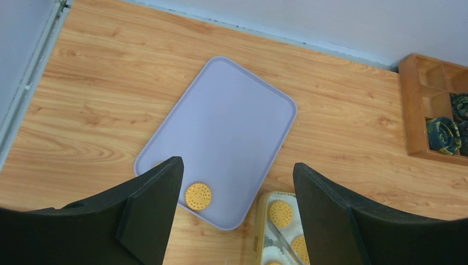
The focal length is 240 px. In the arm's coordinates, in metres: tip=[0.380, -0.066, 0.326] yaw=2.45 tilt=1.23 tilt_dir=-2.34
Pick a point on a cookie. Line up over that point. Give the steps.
Cookie: at (197, 193)
Going straight down, the gripper lands at: (202, 200)
Error right in the image ≈ -0.010 m
Error up in the image ≈ 0.012 m
Image right, in the arm's axes = (cos(yaw), sin(yaw)) = (cos(2.45), sin(2.45)) = (-0.770, 0.638)
Image up, in the arm's axes = (-sin(yaw), cos(yaw)) = (-0.638, -0.770)
Move = error right × image right + error up × image up = -0.010 × (-0.770, 0.638) + 0.012 × (-0.638, -0.770) = (0.000, -0.016) m
New position = tip + move = (0.380, -0.066) + (0.000, -0.016) = (0.380, -0.082) m
Length of the move = √(0.000² + (-0.016)²) = 0.016 m
Lined up before moving (within 0.02 m)? 0.016 < 0.02, so yes
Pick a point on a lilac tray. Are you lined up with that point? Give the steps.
Lilac tray: at (224, 127)
Going straight down, the gripper lands at: (202, 200)
Error right in the image ≈ 0.035 m
Error up in the image ≈ 0.144 m
Image right, in the arm's axes = (cos(yaw), sin(yaw)) = (cos(2.45), sin(2.45)) = (-0.770, 0.638)
Image up, in the arm's axes = (-sin(yaw), cos(yaw)) = (-0.638, -0.770)
Move = error right × image right + error up × image up = 0.035 × (-0.770, 0.638) + 0.144 × (-0.638, -0.770) = (-0.119, -0.089) m
New position = tip + move = (0.380, -0.066) + (-0.119, -0.089) = (0.261, -0.155) m
Length of the move = √((-0.119)² + (-0.089)²) = 0.149 m
Lined up (within 0.02 m)? 0.149 ≥ 0.02, so no
